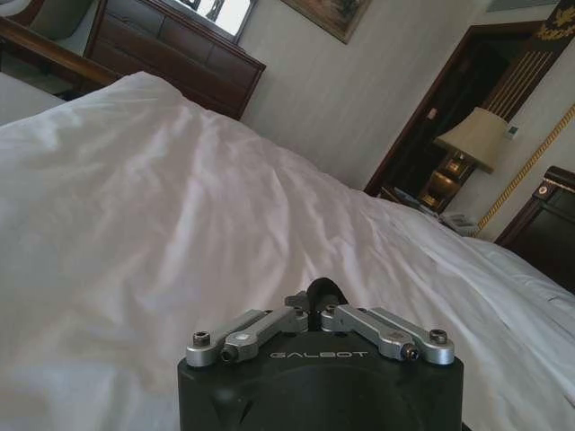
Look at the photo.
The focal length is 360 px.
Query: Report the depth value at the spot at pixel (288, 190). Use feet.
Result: 2.9
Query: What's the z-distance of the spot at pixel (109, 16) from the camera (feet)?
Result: 7.6
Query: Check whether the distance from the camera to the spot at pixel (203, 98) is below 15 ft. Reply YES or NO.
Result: YES
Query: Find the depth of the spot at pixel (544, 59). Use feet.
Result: 7.6
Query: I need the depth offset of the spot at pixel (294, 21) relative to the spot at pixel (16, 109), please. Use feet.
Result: 6.7
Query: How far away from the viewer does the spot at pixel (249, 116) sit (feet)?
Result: 10.6
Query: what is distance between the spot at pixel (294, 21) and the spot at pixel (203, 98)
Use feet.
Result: 3.5
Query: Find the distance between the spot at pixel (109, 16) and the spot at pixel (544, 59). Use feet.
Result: 9.5
